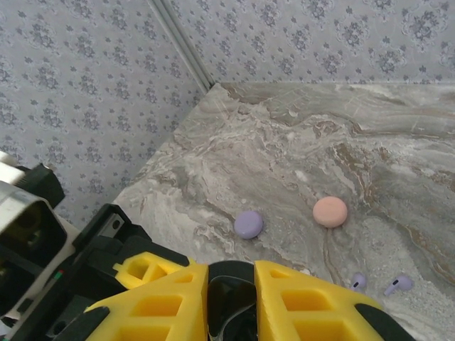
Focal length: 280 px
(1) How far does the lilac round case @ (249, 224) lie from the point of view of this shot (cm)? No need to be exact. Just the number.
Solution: 46
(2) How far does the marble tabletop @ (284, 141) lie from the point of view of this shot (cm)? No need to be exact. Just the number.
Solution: 57
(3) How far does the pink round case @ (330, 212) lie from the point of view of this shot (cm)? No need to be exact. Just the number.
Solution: 41
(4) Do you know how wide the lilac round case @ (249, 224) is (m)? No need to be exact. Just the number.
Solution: 0.05
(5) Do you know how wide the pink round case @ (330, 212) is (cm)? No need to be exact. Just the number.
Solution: 5
